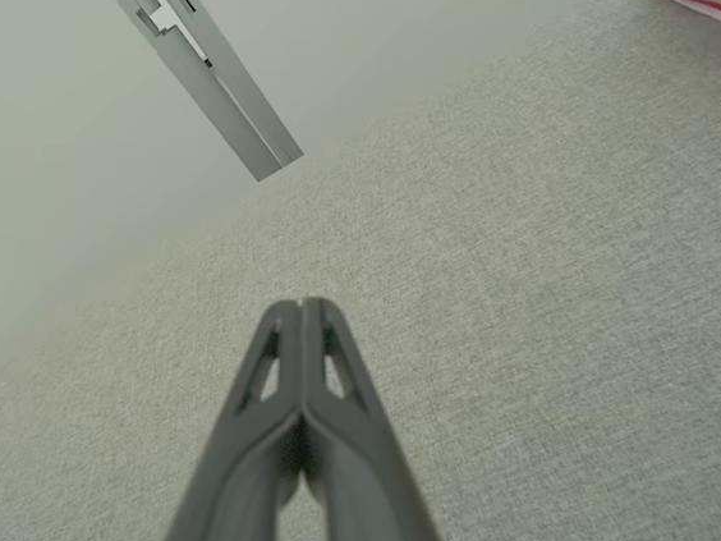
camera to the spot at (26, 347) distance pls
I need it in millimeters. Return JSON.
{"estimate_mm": 503}
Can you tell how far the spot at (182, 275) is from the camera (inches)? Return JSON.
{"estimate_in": 17.0}
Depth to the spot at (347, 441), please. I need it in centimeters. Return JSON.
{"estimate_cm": 7.5}
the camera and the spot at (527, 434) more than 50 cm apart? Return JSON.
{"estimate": false}
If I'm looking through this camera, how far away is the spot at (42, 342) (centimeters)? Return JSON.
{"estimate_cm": 49.0}
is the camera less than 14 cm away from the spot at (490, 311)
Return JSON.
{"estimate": false}
